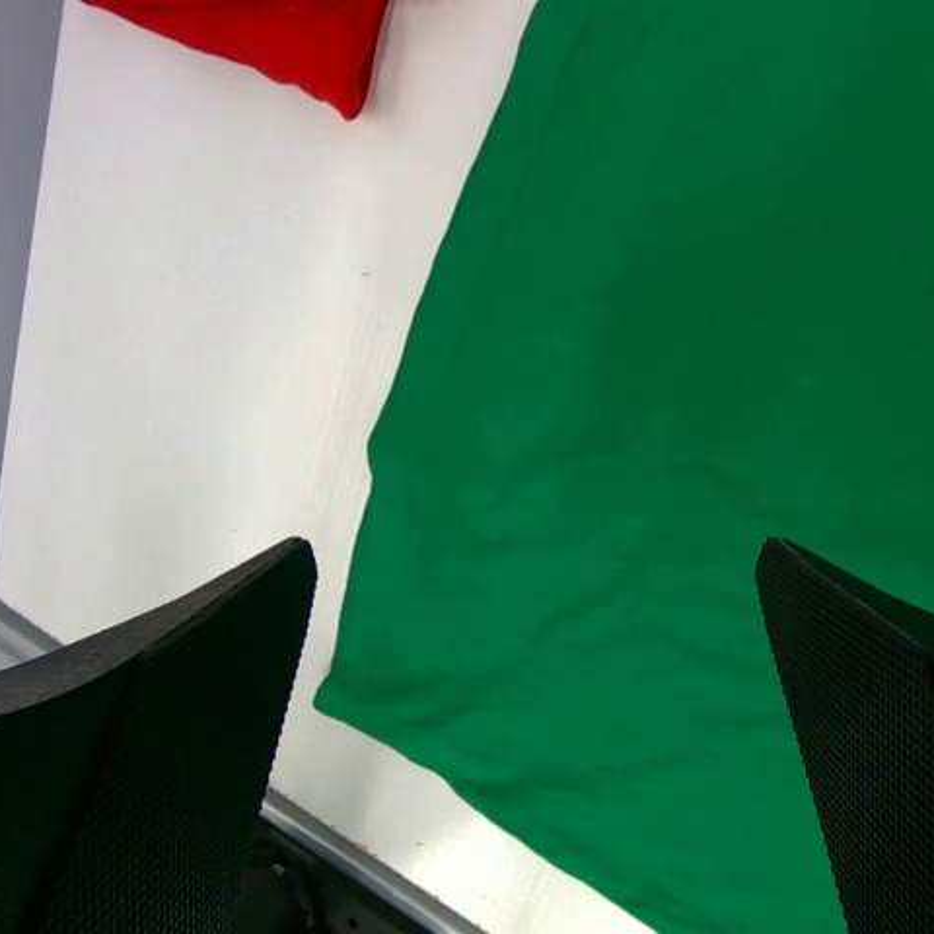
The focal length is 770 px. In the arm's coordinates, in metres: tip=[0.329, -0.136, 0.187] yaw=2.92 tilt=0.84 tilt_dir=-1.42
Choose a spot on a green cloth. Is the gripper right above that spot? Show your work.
Green cloth: at (806, 271)
Where the gripper would land: (697, 471)
Gap right in the image ≈ 0.040 m
Gap up in the image ≈ 0.077 m
Image right, in the arm's axes = (cos(yaw), sin(yaw)) = (cos(2.92), sin(2.92)) = (-0.976, 0.220)
Image up, in the arm's axes = (-sin(yaw), cos(yaw)) = (-0.220, -0.976)
Move = gap right × image right + gap up × image up = 0.040 × (-0.976, 0.220) + 0.077 × (-0.220, -0.976) = (-0.056, -0.066) m
Target = tip + move = (0.329, -0.136) + (-0.056, -0.066) = (0.273, -0.202) m
Length of the move = √((-0.056)² + (-0.066)²) = 0.087 m
Lined up (within 0.02 m)? 0.087 ≥ 0.02, so no
